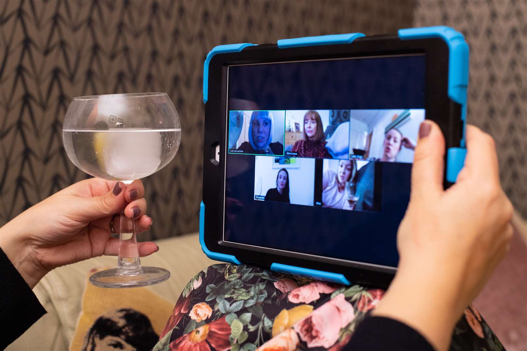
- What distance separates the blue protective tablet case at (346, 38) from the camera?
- 63.0 centimeters
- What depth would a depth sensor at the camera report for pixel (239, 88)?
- 70.3 centimeters
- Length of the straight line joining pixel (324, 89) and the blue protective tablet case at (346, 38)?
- 5.2 centimeters
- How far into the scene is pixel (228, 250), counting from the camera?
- 71.4 centimeters
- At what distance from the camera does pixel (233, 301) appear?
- 67.3 centimeters
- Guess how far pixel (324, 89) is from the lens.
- 64.8 centimeters
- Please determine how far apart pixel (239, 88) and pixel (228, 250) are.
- 17.1 centimeters
